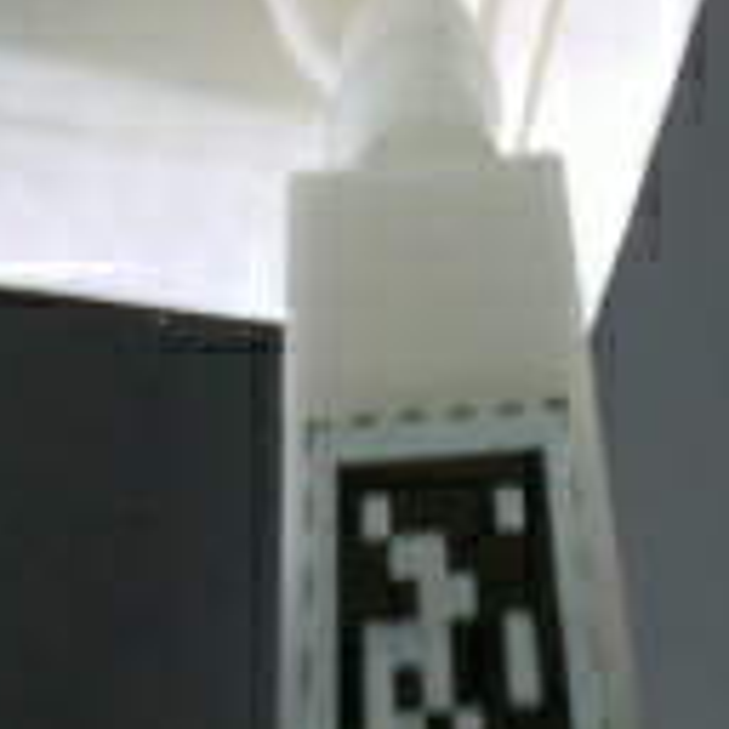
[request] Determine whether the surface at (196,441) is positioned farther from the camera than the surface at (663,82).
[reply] yes
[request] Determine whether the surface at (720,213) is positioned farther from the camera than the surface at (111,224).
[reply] yes
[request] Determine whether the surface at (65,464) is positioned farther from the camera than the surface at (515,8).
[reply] yes
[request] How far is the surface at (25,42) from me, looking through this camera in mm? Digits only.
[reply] 131
